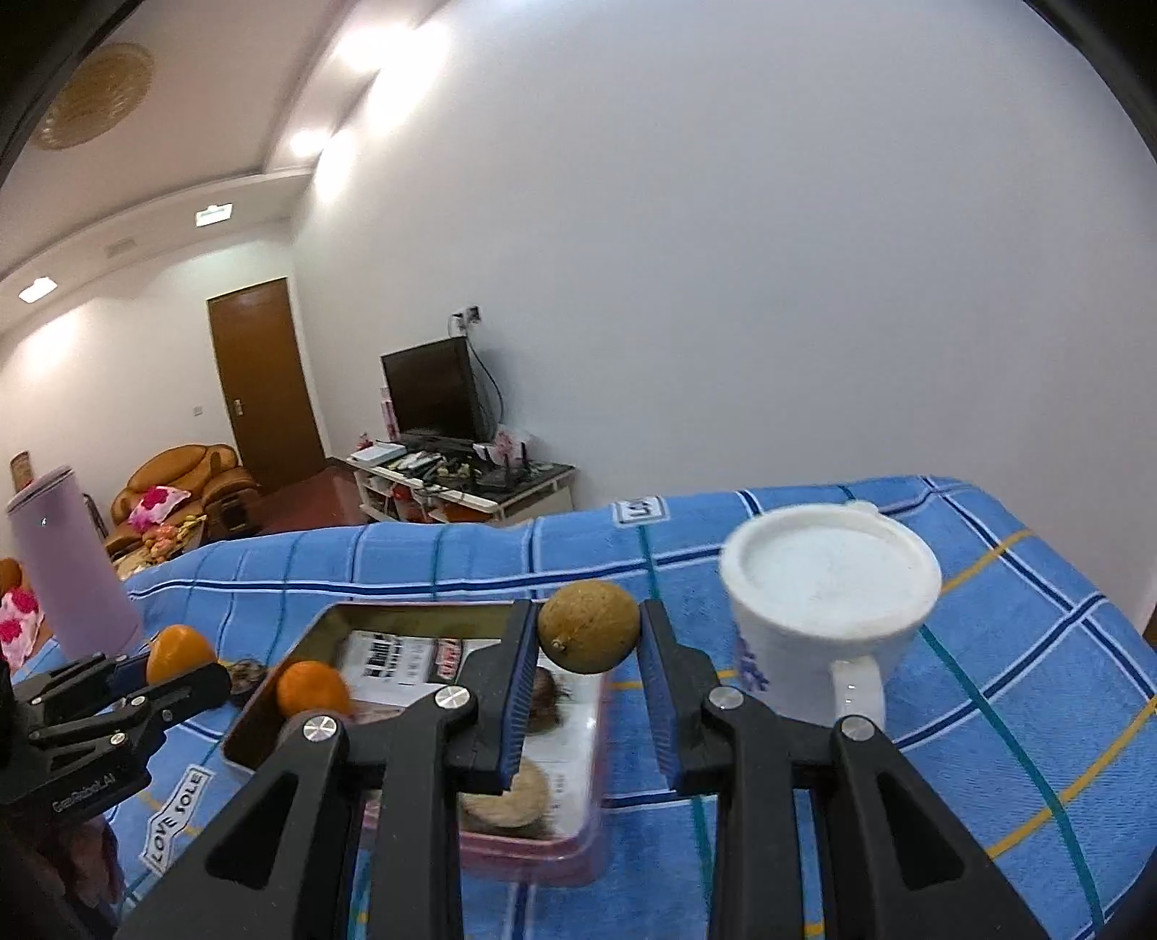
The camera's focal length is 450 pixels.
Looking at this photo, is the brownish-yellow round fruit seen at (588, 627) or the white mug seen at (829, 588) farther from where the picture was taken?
The white mug is further away.
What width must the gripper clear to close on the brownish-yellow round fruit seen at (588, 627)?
Roughly 2.6 cm.
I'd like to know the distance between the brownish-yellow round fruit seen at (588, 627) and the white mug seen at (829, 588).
10.9 cm
